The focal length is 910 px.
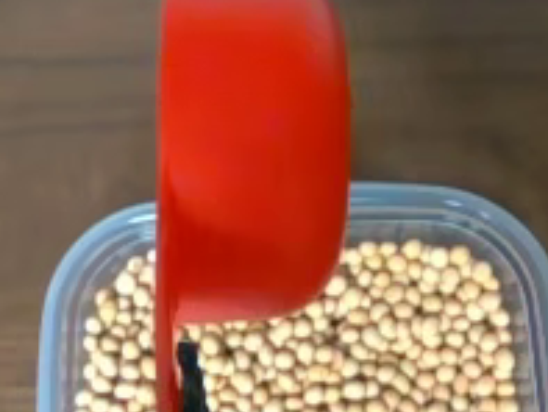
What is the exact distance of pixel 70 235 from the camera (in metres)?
0.369

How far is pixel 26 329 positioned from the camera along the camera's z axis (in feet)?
1.176

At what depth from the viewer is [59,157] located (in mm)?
380

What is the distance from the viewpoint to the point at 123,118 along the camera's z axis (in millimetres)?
382

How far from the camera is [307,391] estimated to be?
28.3cm

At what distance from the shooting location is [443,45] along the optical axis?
38.0cm

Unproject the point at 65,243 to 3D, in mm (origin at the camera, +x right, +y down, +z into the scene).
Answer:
(-87, 16, 368)

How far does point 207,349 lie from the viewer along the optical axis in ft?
0.928

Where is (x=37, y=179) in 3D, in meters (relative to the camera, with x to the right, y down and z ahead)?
(-0.101, -0.011, 0.378)

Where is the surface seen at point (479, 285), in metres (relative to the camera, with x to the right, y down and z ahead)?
(0.063, 0.025, 0.291)

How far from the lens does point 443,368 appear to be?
287 millimetres

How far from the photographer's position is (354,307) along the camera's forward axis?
0.964ft

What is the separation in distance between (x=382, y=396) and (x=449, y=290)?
40 millimetres
